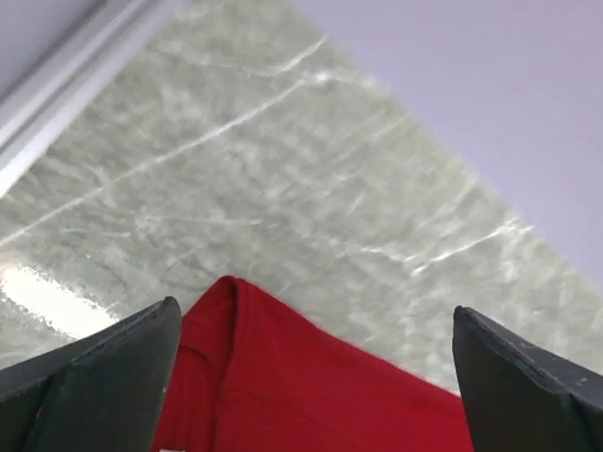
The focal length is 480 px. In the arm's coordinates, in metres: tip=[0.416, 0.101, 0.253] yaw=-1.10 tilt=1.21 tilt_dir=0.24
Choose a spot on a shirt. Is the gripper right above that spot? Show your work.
Shirt: pixel (311, 451)
Going straight down, the gripper lands at: (160, 353)
Offset right in the image: about 0.126 m
Offset up in the image: about -0.073 m
Image right, in the arm's axes = (cos(yaw), sin(yaw)) = (cos(-1.10), sin(-1.10)) = (0.454, -0.891)
Image up, in the arm's axes = (-sin(yaw), cos(yaw)) = (0.891, 0.454)
Move = offset right * image right + offset up * image up = 0.126 * (0.454, -0.891) + (-0.073) * (0.891, 0.454) = (-0.008, -0.145) m
Target = tip + move = (0.416, 0.101) + (-0.008, -0.145) = (0.408, -0.044) m
Distance to move = sqrt((-0.008)^2 + (-0.145)^2) = 0.145 m
Lined up (within 0.02 m)? 0.145 >= 0.02, so no
